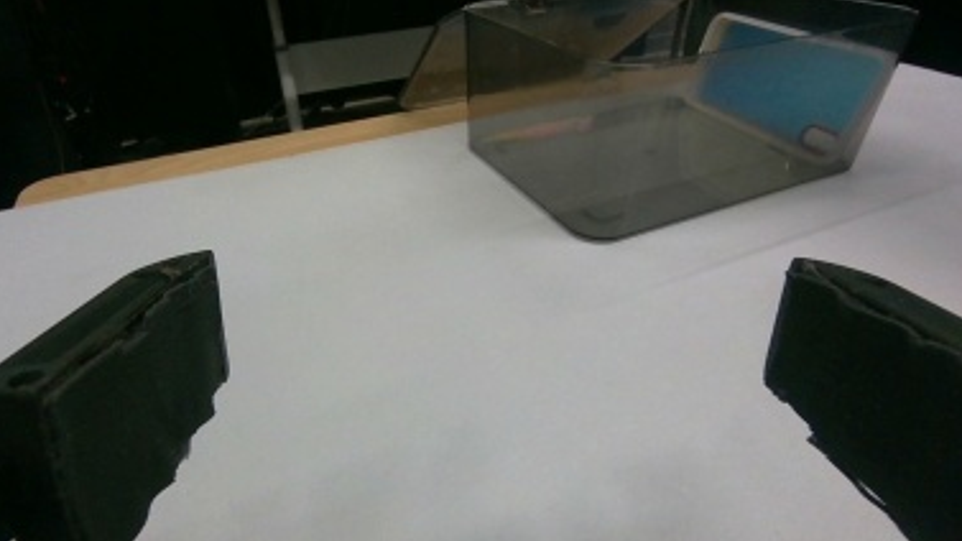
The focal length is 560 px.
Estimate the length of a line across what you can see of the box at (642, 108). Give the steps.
Physical size ~ 25.7 cm
Endpoints: (469, 118), (882, 96)
Size in the image = sqrt((882 - 469)**2 + (118 - 96)**2) = 414 px
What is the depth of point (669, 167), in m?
0.296
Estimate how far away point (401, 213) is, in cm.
34.5
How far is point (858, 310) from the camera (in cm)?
7.3
